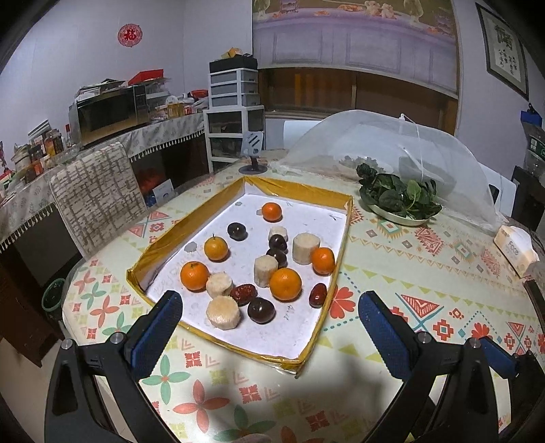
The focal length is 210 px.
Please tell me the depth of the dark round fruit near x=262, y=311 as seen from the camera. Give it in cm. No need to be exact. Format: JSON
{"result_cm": 20}

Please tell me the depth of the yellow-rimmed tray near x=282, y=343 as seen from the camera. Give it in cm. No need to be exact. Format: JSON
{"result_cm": 19}

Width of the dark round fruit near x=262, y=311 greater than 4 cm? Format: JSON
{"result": false}

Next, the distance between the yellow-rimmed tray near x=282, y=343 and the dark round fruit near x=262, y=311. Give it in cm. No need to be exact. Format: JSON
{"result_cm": 4}

